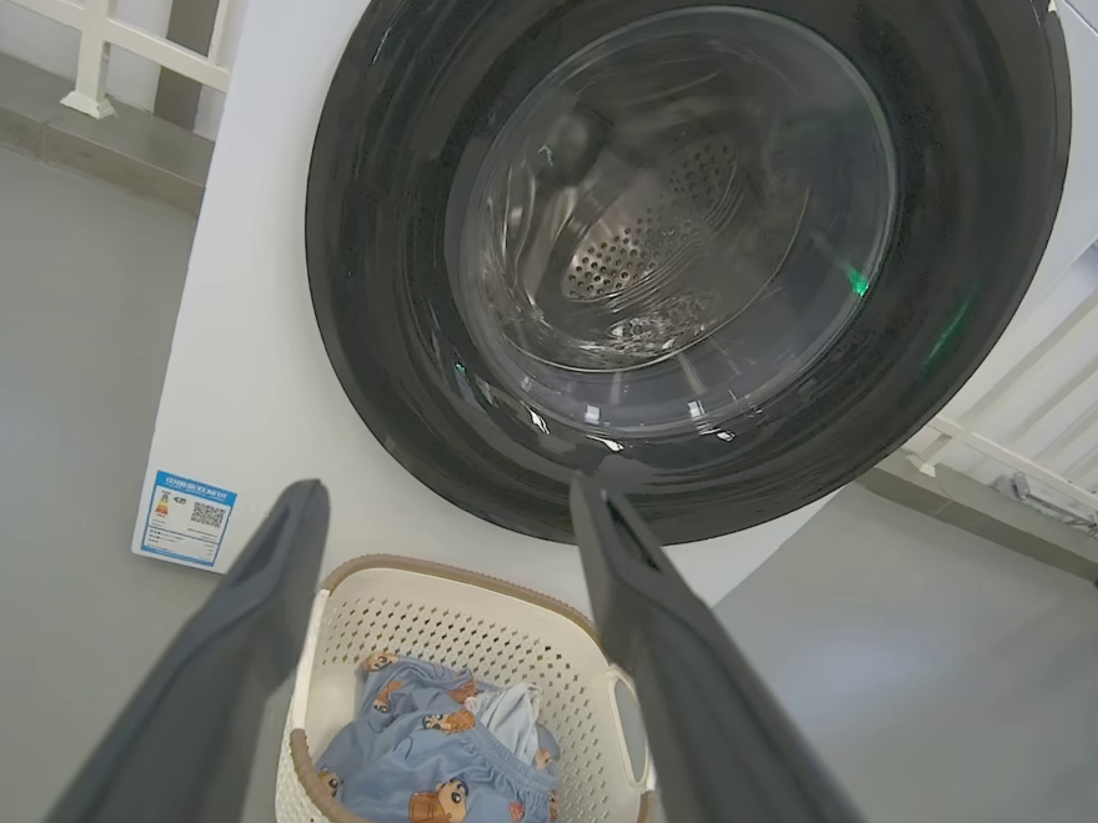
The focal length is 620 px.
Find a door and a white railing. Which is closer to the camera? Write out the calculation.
Door: pixel (392, 259), depth ≈ 37.0 cm
White railing: pixel (1068, 371), depth ≈ 142.0 cm
Comparison: 37.0 < 142.0
Closer: door
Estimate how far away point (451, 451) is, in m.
0.448
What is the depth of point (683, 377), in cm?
49.9
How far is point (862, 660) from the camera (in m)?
0.941
